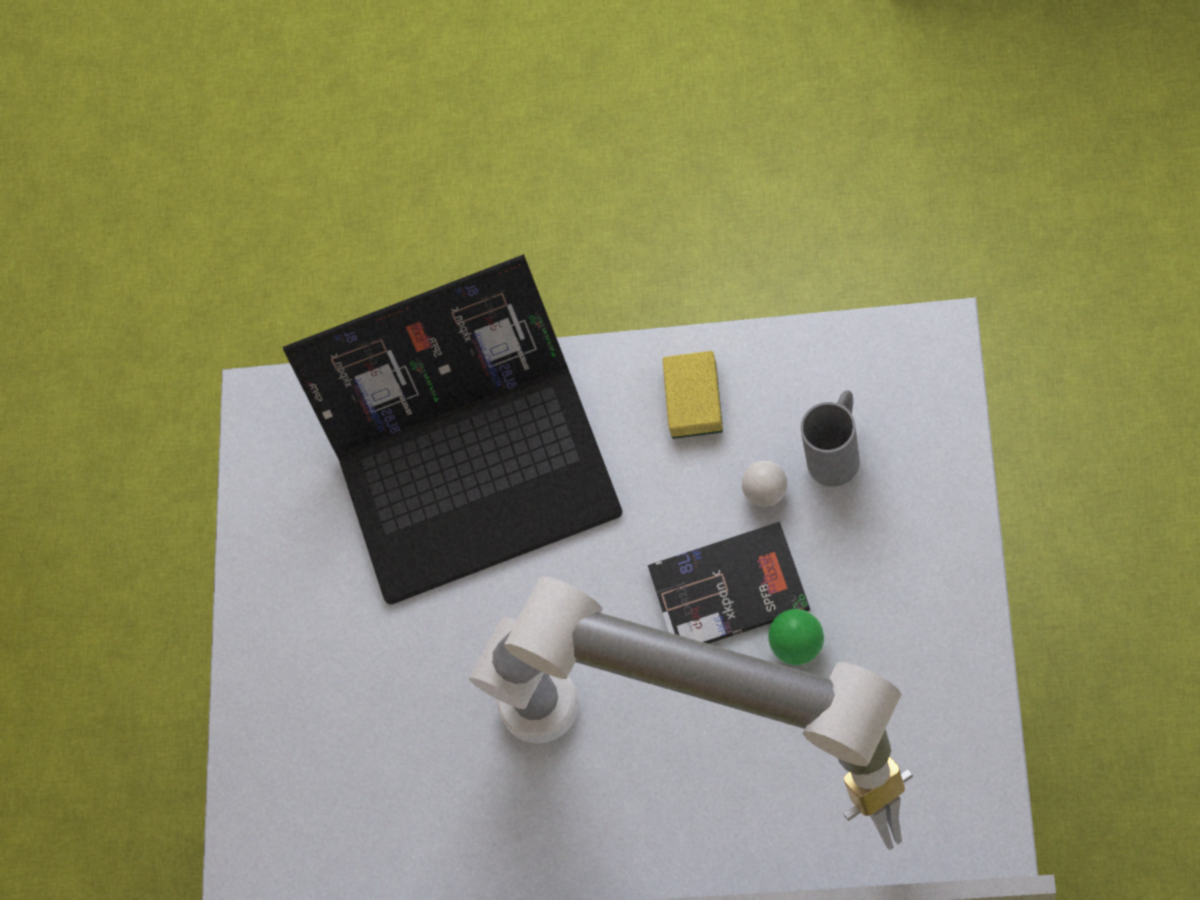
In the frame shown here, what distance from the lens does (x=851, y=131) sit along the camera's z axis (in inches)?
147.51

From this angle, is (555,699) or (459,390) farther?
(459,390)

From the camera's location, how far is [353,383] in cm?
282.7

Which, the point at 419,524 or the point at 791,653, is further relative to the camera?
the point at 419,524

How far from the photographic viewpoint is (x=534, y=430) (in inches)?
113.06

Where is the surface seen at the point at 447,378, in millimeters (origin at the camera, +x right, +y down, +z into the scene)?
(-193, -91, 2857)

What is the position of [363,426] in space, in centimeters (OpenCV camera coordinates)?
(-30.2, -3.0, 287.4)

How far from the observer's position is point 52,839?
348.5cm

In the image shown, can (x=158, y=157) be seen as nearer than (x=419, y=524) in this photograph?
No

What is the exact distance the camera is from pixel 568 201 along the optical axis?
3.779 meters

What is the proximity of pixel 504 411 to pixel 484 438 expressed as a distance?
4.4 centimetres

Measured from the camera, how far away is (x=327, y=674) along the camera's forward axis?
9.191 feet

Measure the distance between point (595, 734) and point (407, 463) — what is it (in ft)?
1.434

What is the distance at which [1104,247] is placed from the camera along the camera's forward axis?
141.55 inches

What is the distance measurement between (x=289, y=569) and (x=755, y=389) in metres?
0.635

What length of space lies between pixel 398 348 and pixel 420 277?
0.972 m

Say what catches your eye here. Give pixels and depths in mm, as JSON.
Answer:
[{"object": "sponge", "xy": [692, 394], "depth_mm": 2835}, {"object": "mug", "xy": [831, 441], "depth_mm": 2813}]

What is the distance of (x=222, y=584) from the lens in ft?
9.418
